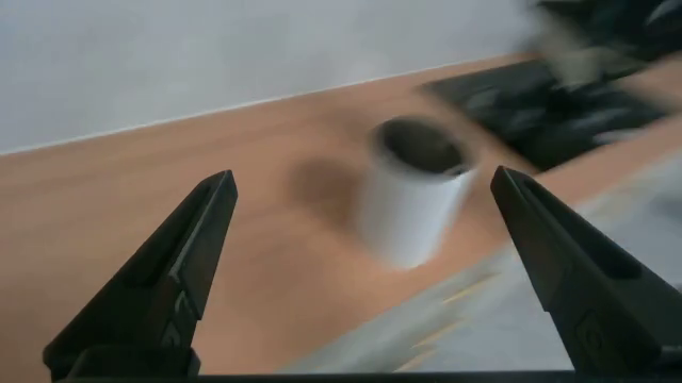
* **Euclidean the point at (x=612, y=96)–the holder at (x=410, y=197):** 95.3 centimeters.
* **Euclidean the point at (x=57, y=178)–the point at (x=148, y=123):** 20.9 centimeters.
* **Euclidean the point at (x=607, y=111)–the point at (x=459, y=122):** 44.5 centimeters.
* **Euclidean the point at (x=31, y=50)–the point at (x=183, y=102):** 26.4 centimeters.
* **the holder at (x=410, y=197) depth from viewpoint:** 46.9 centimeters.
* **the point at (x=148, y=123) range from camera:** 75.9 centimeters.
